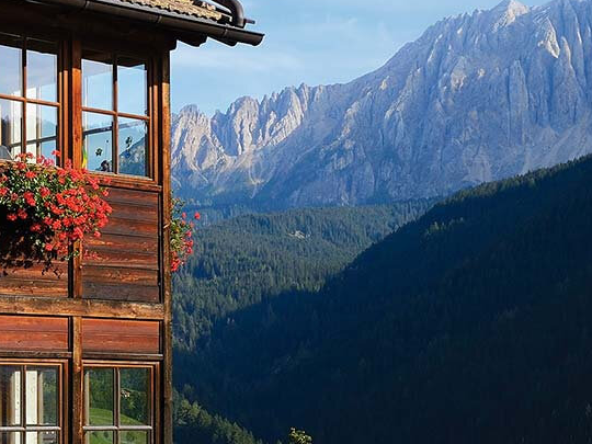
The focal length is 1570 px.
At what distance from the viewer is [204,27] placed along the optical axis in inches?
552

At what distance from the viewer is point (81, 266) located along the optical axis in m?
13.4

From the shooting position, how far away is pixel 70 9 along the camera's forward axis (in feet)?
44.0

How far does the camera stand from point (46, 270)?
43.2ft

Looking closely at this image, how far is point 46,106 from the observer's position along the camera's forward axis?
43.7 feet

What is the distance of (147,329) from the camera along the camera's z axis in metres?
14.1

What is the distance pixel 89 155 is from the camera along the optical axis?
13628mm

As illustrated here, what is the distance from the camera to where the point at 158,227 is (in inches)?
556

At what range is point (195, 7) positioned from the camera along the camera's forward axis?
14206 mm
